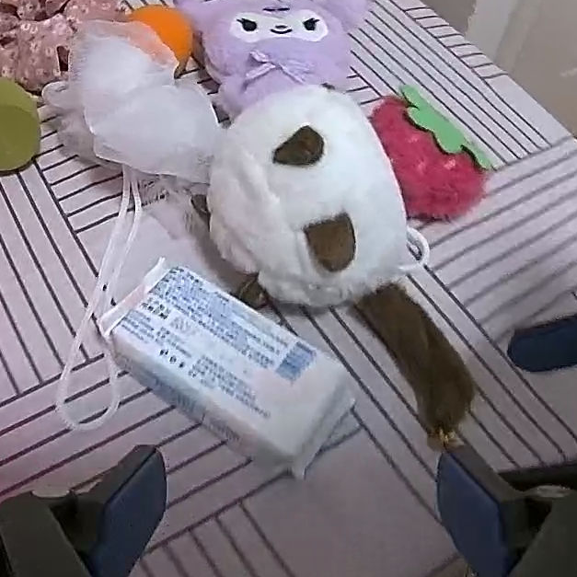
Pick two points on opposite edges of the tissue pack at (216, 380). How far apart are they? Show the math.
Real size ≈ 4.6 cm
Endpoints: (192, 420), (260, 312)
Apparent size = √((260 - 192)² + (420 - 312)²) = 128 px
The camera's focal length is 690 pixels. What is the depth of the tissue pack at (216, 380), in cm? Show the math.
Distance from the camera = focal length × real size / apparent size = 690 × 4.6 / 128 = 24.8 cm
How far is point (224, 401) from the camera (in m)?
0.231
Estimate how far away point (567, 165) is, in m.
0.356
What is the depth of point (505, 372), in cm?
27.6
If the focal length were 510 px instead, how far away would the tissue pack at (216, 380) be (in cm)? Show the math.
Distance from the camera = focal length × real size / apparent size = 510 × 4.6 / 128 = 18.3 cm
